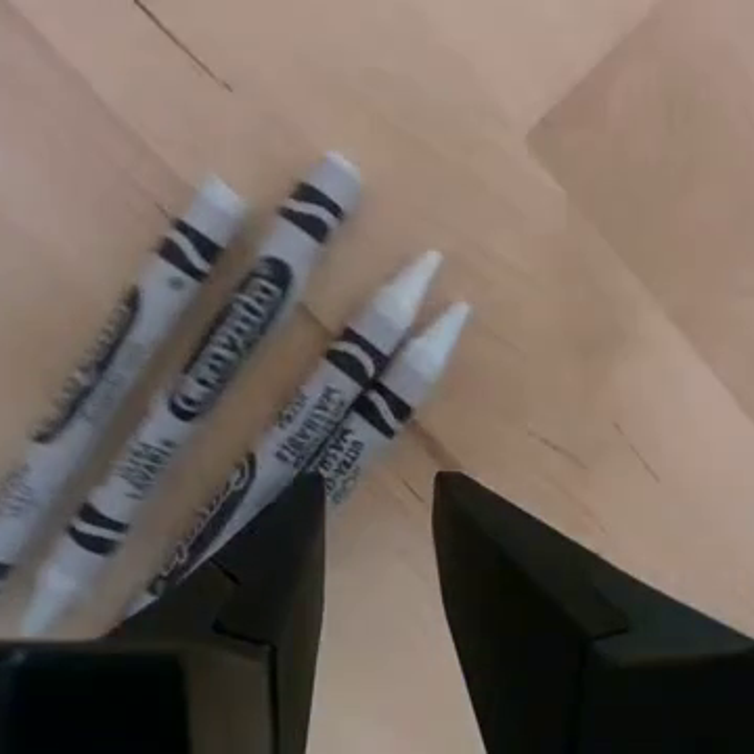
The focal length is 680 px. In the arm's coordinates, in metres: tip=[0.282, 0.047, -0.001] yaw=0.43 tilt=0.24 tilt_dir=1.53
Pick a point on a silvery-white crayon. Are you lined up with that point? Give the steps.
Silvery-white crayon: at (156, 300)
Where the gripper would land: (377, 476)
Error right in the image ≈ -0.037 m
Error up in the image ≈ 0.031 m
Image right, in the arm's axes = (cos(yaw), sin(yaw)) = (cos(0.43), sin(0.43)) = (0.909, 0.417)
Image up, in the arm's axes = (-sin(yaw), cos(yaw)) = (-0.417, 0.909)
Move = error right × image right + error up × image up = -0.037 × (0.909, 0.417) + 0.031 × (-0.417, 0.909) = (-0.047, 0.013) m
Target = tip + move = (0.282, 0.047) + (-0.047, 0.013) = (0.235, 0.060) m
Distance to move = √((-0.047)² + 0.013²) = 0.049 m
Lined up (within 0.02 m)? 0.049 ≥ 0.02, so no
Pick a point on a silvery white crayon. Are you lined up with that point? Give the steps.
Silvery white crayon: at (357, 357)
Where the gripper would land: (377, 476)
Error right in the image ≈ -0.004 m
Error up in the image ≈ 0.022 m
Image right, in the arm's axes = (cos(yaw), sin(yaw)) = (cos(0.43), sin(0.43)) = (0.909, 0.417)
Image up, in the arm's axes = (-sin(yaw), cos(yaw)) = (-0.417, 0.909)
Move = error right × image right + error up × image up = -0.004 × (0.909, 0.417) + 0.022 × (-0.417, 0.909) = (-0.013, 0.018) m
Target = tip + move = (0.282, 0.047) + (-0.013, 0.018) = (0.269, 0.065) m
Distance to move = √((-0.013)² + 0.018²) = 0.022 m
Lined up (within 0.02 m)? 0.022 ≥ 0.02, so no
